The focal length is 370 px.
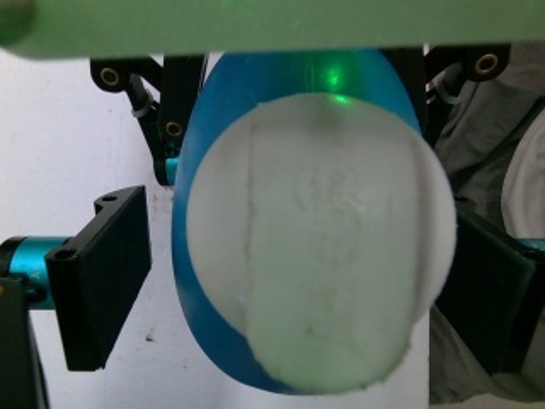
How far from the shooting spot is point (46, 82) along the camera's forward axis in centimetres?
36.2

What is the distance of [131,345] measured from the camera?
0.338 meters

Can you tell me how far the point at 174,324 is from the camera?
0.340m

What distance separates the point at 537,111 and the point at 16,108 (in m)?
0.534

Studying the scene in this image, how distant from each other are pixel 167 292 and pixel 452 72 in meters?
0.298

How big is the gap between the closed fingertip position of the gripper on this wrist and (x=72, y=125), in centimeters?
33.0

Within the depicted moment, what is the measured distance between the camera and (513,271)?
7.4 centimetres

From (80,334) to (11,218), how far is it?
0.352m

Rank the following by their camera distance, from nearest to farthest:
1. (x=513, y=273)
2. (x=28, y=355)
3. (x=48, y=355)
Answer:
(x=28, y=355) < (x=513, y=273) < (x=48, y=355)

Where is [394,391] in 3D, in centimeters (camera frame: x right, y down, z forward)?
(10.8, 16.7, 33.7)

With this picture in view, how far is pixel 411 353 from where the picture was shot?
0.342m

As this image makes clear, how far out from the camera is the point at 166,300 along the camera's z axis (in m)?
0.342

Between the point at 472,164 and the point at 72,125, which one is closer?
the point at 72,125

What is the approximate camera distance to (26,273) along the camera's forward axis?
7.5 cm

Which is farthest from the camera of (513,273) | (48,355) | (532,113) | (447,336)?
(532,113)

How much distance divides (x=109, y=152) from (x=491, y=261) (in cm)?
35.1

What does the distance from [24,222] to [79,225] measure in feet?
0.186

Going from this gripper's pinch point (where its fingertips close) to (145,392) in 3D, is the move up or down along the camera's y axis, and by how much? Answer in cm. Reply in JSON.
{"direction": "down", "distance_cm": 16.7}

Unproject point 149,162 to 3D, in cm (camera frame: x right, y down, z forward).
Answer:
(-12.2, -4.1, 35.5)

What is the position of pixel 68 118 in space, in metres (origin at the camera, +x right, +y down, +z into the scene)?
(-0.206, -0.087, 0.359)

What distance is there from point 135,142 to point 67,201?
90 millimetres

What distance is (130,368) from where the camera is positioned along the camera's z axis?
335mm

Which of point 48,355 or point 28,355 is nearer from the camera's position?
point 28,355

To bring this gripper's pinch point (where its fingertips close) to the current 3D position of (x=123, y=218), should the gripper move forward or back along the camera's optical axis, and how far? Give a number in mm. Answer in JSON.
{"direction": "back", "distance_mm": 24}

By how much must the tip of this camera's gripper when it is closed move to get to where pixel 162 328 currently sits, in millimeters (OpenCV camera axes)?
(-104, 108, 226)

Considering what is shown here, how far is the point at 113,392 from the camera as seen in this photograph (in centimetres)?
33.3

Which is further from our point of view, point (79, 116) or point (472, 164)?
point (472, 164)
